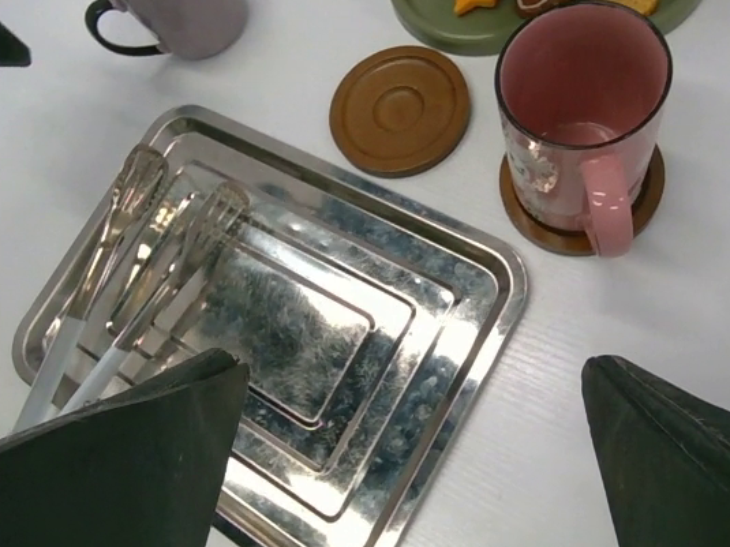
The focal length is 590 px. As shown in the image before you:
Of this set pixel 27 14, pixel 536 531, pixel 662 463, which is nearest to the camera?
pixel 662 463

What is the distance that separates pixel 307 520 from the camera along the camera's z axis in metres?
0.38

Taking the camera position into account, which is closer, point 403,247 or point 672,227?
point 672,227

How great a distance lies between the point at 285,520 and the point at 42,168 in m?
0.38

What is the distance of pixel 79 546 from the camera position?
0.08 metres

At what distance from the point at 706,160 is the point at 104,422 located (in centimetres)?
39.9

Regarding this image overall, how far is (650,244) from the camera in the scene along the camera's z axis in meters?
0.37

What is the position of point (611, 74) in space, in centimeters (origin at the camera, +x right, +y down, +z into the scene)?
(13.8, -11.1, 31.8)

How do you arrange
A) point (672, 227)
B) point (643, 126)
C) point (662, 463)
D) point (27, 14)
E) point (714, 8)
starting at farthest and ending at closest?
point (27, 14) > point (714, 8) > point (672, 227) > point (643, 126) > point (662, 463)

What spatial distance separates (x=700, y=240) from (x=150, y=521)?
1.197 feet

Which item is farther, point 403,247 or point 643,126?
point 403,247

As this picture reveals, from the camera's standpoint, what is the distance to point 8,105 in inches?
23.38

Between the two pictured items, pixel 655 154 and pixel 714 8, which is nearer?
pixel 655 154

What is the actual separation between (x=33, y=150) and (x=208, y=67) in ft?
0.59

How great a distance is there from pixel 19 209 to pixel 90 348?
0.533 feet

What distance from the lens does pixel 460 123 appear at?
427mm

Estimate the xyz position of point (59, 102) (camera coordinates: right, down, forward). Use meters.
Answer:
(-0.280, -0.157, 0.573)

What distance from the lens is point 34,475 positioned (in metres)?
0.07

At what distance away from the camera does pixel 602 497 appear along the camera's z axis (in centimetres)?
33.4

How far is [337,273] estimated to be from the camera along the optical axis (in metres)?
0.43

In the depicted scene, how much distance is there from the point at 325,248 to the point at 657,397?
0.35 m

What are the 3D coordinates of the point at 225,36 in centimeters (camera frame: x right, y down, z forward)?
(-11.7, -20.3, 52.0)

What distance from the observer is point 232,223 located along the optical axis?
472mm
